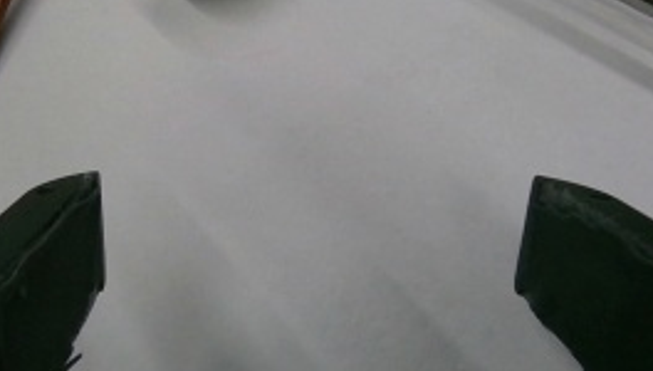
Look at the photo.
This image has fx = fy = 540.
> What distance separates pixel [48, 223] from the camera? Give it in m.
In camera coordinates, pixel [48, 223] has a depth of 0.070 metres.
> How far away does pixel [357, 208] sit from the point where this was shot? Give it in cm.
The z-distance from the camera to pixel [357, 208] is 14.1 centimetres.
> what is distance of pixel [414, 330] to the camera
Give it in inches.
Measured from the camera, pixel [414, 330] is 4.9 inches away.
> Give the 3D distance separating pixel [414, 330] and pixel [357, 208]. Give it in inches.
Straight-line distance, pixel [414, 330] to pixel [357, 208]: 1.3 inches.
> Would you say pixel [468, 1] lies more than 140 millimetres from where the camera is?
Yes
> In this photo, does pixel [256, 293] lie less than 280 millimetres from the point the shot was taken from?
Yes
